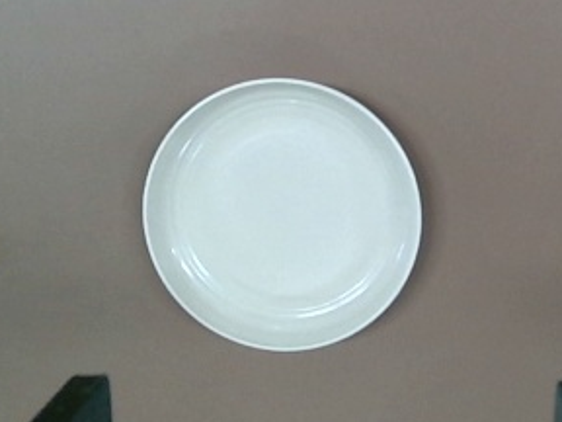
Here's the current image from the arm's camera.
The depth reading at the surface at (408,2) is 514 millimetres.
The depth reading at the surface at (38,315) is 626 millimetres.
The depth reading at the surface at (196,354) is 609 millimetres.
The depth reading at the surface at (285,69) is 542 millimetres.
